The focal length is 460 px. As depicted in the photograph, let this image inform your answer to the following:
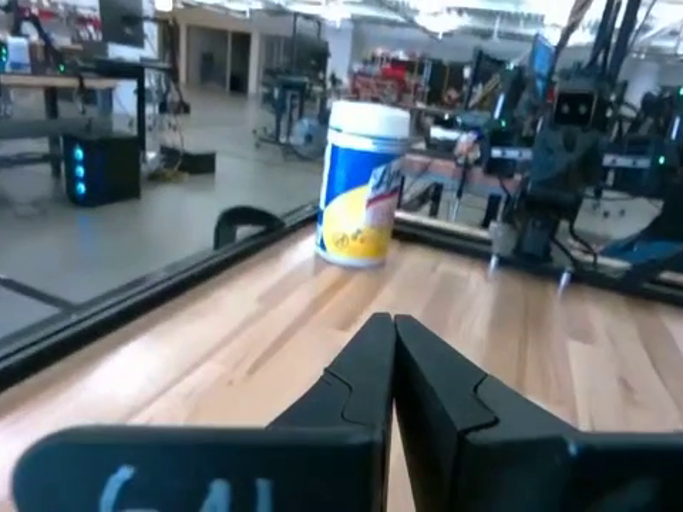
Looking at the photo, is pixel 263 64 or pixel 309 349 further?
pixel 263 64

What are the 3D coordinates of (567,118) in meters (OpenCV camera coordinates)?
(0.253, -0.154, 0.507)

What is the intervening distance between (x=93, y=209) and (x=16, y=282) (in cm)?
103.2

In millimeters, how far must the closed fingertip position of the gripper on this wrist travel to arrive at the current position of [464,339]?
364

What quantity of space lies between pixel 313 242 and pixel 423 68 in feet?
11.26

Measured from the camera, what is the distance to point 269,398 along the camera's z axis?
13.55 inches

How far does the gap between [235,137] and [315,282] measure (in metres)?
4.26

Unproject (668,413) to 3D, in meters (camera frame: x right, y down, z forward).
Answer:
(0.271, 0.131, 0.369)

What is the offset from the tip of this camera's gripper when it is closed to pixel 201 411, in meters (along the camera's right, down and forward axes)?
(-0.112, 0.089, 0.216)

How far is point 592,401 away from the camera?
0.37m

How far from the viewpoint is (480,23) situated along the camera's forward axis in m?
3.35

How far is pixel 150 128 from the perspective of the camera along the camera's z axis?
3.71 metres

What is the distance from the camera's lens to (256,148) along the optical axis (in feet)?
14.50

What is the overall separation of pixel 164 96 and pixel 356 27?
1.66m

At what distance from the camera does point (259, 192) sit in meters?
3.40

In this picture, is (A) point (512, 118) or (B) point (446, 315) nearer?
(B) point (446, 315)

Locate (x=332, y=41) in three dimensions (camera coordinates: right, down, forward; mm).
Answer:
(-79, -1836, 3964)

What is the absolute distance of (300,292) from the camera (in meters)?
0.51

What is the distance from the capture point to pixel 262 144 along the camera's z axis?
454.5cm

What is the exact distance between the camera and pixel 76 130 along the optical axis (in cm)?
302.8

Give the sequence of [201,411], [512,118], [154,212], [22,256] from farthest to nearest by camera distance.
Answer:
1. [154,212]
2. [22,256]
3. [512,118]
4. [201,411]

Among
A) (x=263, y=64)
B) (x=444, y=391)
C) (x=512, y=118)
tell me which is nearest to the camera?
(x=444, y=391)

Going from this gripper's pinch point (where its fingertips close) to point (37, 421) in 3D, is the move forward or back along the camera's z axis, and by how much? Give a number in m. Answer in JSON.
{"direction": "forward", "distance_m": 0.193}

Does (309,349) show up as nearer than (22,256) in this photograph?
Yes

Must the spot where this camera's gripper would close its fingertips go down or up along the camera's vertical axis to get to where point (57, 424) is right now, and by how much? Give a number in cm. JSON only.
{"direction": "down", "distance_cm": 8.9}

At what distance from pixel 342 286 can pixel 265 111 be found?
4.21m

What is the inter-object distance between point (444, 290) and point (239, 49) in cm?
437.0
